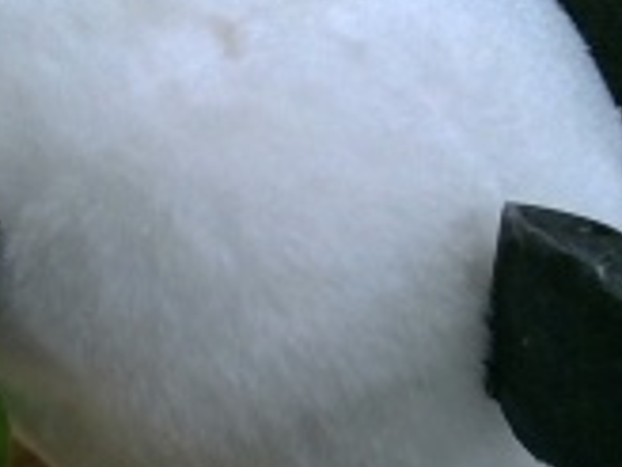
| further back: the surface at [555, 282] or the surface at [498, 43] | the surface at [498, 43] |
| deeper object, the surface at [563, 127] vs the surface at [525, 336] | the surface at [563, 127] |
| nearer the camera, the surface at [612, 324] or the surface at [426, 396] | the surface at [612, 324] |
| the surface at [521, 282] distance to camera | 9.7 centimeters |
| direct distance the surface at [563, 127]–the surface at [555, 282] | 4.7 centimeters |
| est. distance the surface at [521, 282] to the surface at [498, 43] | 4.6 centimeters |
